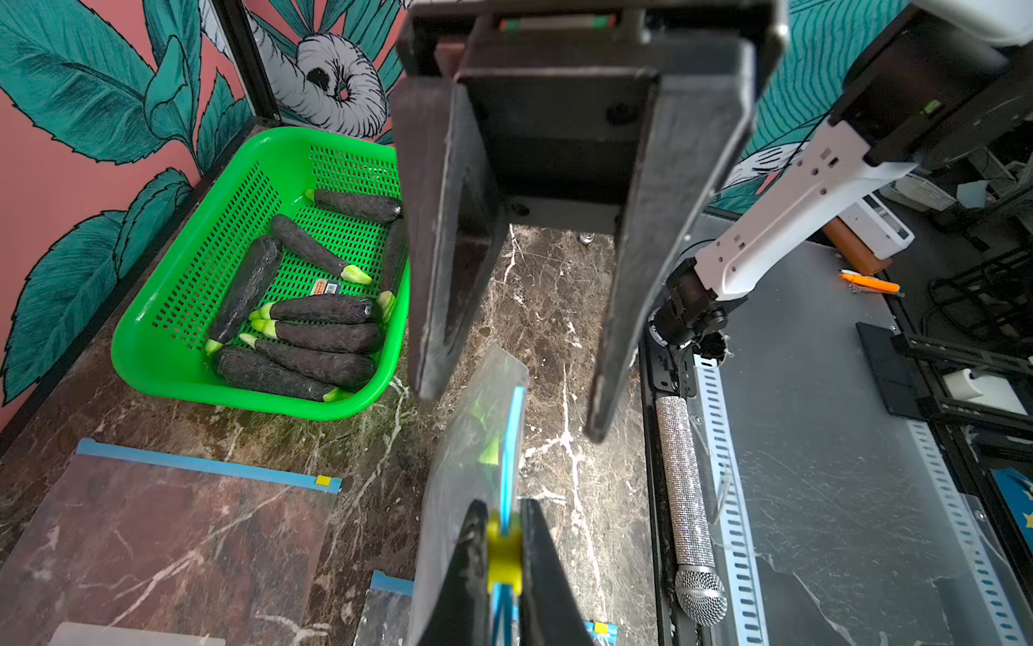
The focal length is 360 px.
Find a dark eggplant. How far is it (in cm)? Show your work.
Position in the image: (260, 265)
Edges: (214, 351), (275, 238)
Span in pixels = √((275 - 214)² + (351 - 238)²) = 128 px
Physical span ≈ 15.8 cm
Depth = focal length × physical span / span in pixels = 360 × 15.8 / 128 = 44.4 cm
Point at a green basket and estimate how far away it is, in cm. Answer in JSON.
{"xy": [292, 160], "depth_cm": 54.7}
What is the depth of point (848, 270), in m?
0.737
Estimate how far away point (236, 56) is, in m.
0.635
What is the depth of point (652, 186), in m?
0.082
